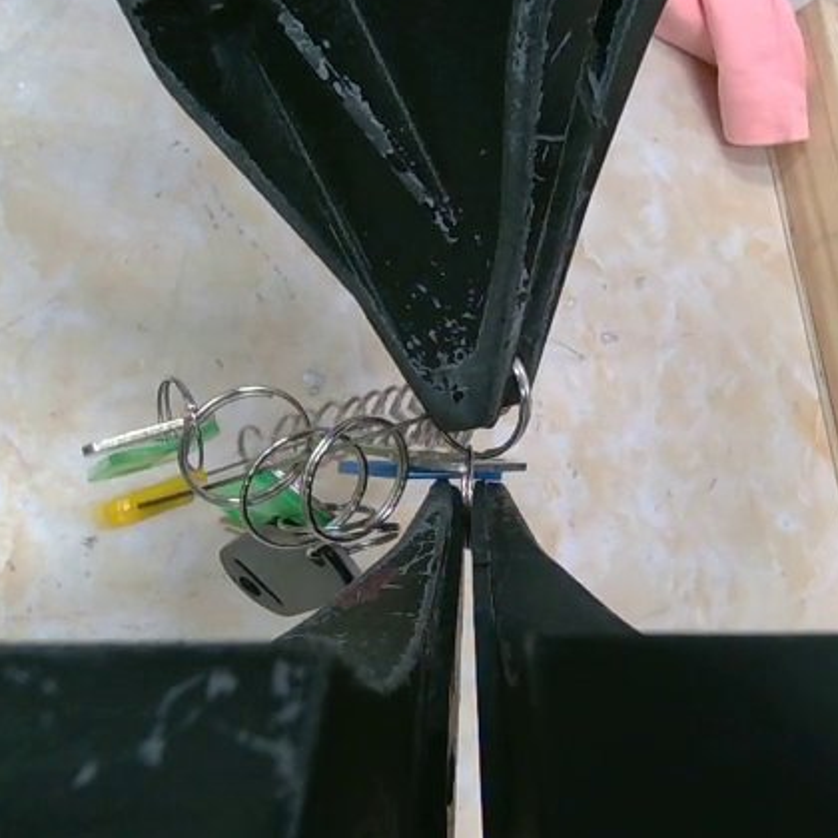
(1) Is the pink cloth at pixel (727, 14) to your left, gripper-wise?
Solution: nope
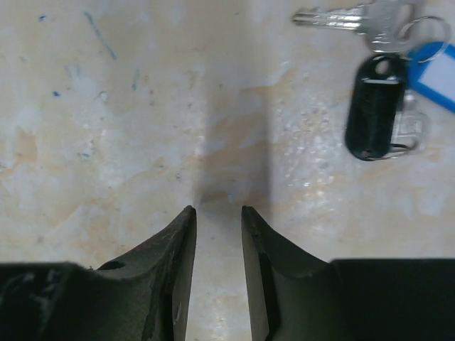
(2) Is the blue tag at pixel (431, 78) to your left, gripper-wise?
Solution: nope
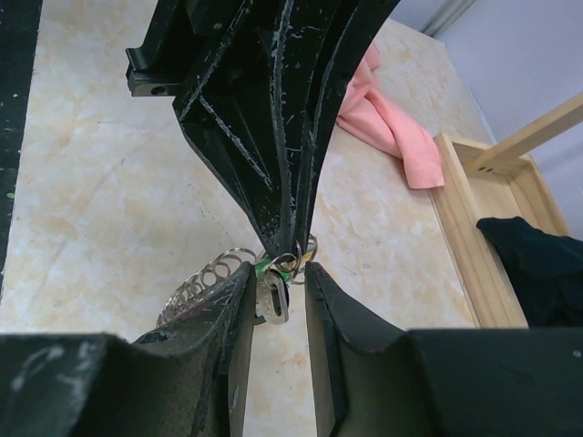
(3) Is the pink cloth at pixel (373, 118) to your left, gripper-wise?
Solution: nope
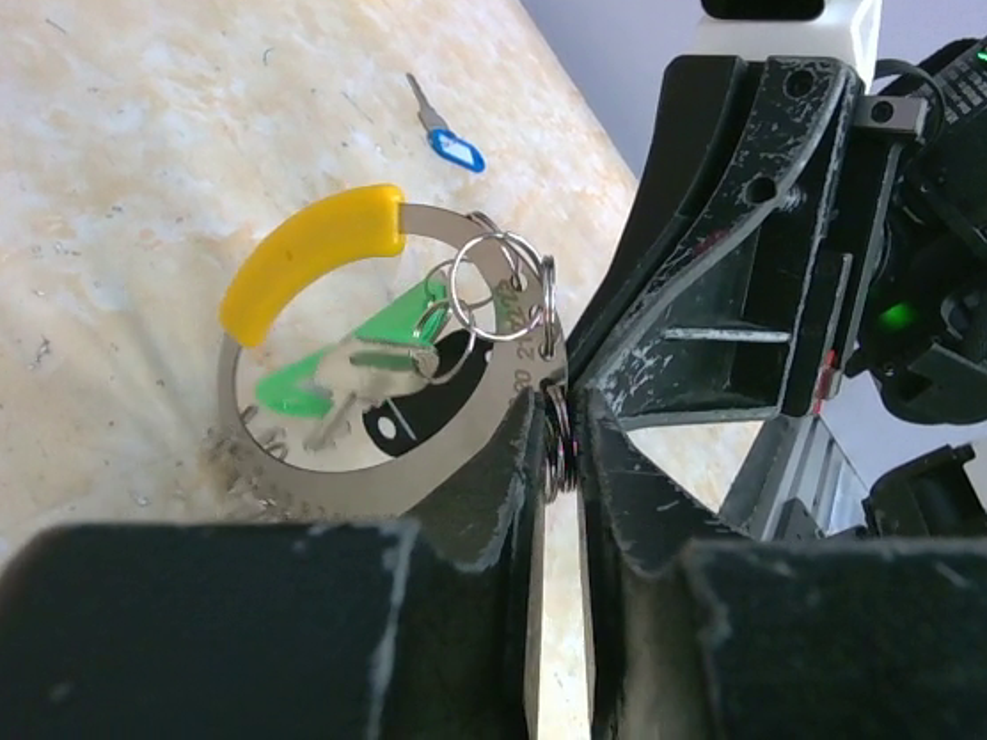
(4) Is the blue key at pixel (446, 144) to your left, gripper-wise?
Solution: yep
